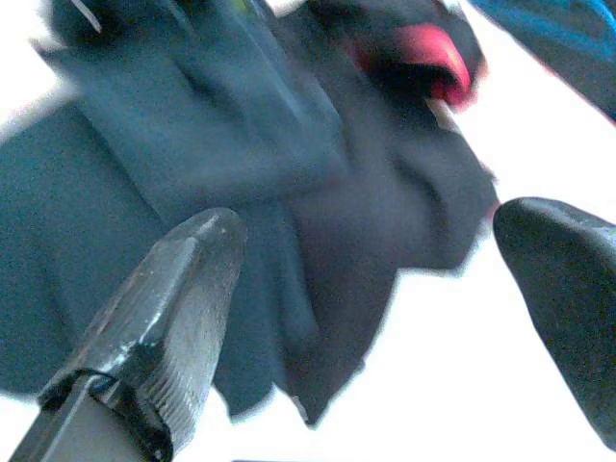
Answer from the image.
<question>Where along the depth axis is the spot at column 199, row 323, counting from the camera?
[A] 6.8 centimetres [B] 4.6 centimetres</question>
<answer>A</answer>
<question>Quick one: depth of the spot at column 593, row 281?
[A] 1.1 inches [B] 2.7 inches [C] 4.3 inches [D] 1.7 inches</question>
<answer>B</answer>
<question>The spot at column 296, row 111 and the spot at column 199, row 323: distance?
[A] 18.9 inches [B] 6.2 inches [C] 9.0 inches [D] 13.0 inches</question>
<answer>B</answer>
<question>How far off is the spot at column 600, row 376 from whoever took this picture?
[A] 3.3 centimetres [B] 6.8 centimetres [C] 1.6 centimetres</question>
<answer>B</answer>
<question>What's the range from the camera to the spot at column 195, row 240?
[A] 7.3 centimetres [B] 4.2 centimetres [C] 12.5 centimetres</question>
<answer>A</answer>
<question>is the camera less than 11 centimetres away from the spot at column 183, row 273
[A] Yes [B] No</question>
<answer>A</answer>
